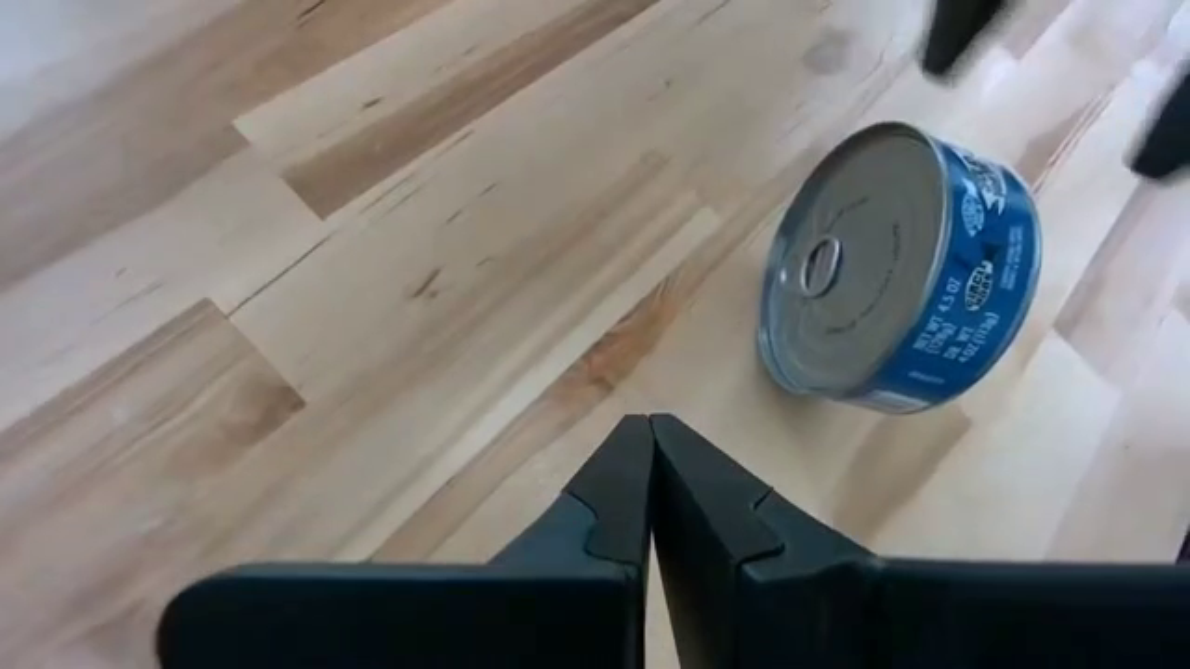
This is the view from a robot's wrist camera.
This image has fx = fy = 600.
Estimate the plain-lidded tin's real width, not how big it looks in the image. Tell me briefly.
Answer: From the image, the width of the plain-lidded tin is estimated at 8.1 centimetres.
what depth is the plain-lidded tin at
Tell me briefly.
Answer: The plain-lidded tin appears at a camera distance of 15.5 centimetres.
